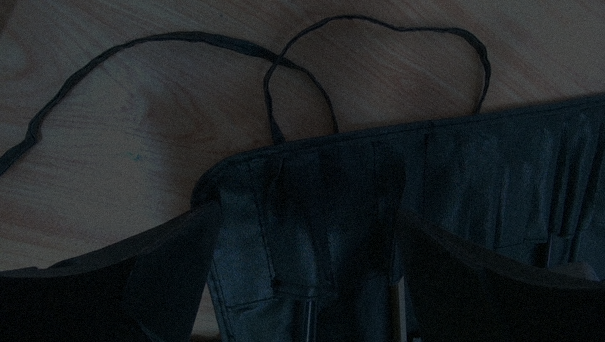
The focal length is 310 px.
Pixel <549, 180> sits nineteen centimetres from the camera.
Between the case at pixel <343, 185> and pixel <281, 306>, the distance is eight centimetres.
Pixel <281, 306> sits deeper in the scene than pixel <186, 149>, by three centimetres.
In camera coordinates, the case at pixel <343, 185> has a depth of sixteen centimetres.
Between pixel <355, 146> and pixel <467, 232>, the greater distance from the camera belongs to pixel <467, 232>.
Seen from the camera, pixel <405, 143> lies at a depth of sixteen centimetres.
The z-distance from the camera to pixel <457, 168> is seventeen centimetres.
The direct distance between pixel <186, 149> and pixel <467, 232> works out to seventeen centimetres.
